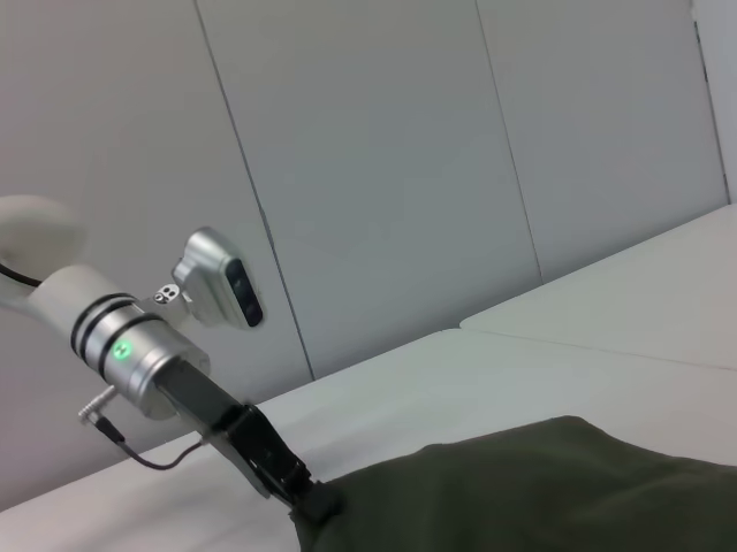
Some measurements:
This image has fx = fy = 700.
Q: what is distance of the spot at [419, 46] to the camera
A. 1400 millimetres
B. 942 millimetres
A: B.
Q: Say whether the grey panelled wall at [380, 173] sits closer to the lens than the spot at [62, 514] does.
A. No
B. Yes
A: A.
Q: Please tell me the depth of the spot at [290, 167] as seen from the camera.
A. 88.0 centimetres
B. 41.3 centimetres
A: A.
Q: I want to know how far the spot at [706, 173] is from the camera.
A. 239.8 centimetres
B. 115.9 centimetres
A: B.
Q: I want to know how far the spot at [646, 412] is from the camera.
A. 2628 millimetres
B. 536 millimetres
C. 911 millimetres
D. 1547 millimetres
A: B.
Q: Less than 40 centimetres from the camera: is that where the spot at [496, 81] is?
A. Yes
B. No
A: B.
